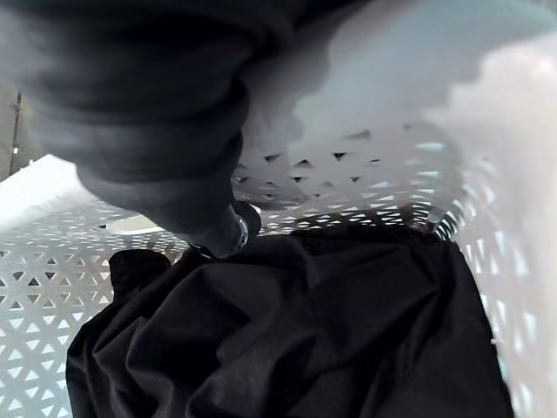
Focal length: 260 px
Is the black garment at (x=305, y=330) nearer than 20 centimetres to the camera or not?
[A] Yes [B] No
[A] Yes
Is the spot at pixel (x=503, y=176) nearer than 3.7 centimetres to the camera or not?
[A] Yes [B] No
[B] No
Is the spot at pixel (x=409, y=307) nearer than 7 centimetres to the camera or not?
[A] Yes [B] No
[B] No
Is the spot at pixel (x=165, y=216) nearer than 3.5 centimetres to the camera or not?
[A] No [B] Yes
[A] No
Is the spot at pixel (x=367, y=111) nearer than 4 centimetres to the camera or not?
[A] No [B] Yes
[A] No
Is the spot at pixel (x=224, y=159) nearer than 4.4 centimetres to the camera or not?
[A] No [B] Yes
[A] No
